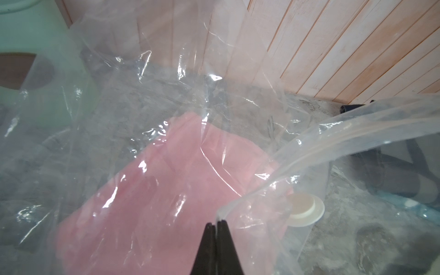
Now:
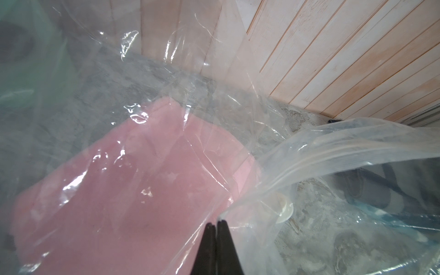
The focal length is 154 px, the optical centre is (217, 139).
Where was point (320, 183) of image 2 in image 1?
[335, 174]
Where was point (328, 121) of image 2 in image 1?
[341, 107]
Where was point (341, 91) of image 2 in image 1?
[354, 74]
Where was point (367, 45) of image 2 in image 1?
[379, 18]
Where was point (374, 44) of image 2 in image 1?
[387, 16]
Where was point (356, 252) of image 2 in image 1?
[384, 248]
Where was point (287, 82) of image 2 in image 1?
[292, 71]
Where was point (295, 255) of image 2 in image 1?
[310, 252]
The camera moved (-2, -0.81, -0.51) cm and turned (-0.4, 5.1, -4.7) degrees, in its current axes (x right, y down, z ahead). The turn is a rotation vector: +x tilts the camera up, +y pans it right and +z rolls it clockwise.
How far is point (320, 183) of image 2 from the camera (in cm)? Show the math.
Same point in image 1: (335, 174)
Lens distortion: small
Without the rotation = (335, 174) rotated by (0.4, -5.1, 4.7) degrees = (311, 179)
Disparity in x = 311 - 320 = -9 px, too small to triangulate
Depth by eye ≈ 32.9 cm
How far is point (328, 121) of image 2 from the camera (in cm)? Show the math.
Same point in image 1: (341, 107)
Lens distortion: small
Without the rotation = (341, 107) rotated by (0.4, -5.1, 4.7) degrees = (322, 117)
Disparity in x = 322 - 328 = -6 px, too small to triangulate
Depth by eye ≈ 47.7 cm
